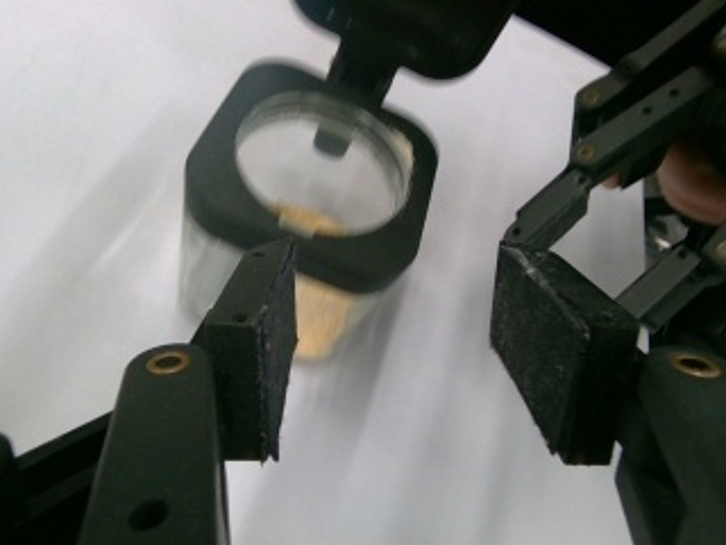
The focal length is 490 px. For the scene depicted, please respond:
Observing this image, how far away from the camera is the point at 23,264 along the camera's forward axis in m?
0.188

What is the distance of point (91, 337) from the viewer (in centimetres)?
18.4

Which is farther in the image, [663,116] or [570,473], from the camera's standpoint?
[570,473]

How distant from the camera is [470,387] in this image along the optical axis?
0.234 meters

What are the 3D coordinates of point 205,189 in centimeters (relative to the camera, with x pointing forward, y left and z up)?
(13.8, 4.5, 2.3)

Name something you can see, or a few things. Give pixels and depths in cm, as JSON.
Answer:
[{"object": "jar", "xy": [382, 244], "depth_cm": 14.8}]

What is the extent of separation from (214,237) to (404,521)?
5.28 inches

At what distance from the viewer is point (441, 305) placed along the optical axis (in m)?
0.250

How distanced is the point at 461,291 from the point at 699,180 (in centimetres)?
11.2

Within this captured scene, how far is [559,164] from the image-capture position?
13.18 inches

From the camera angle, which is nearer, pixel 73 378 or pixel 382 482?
pixel 73 378

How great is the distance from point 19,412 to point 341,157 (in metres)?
0.143

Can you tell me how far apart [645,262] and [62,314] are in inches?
12.94

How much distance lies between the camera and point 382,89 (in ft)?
0.595

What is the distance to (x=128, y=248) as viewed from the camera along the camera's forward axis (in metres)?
0.206

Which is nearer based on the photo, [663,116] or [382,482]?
[663,116]

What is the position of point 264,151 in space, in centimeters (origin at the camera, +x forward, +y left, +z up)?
(16.2, 3.3, 4.0)

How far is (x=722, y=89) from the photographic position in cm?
16.0
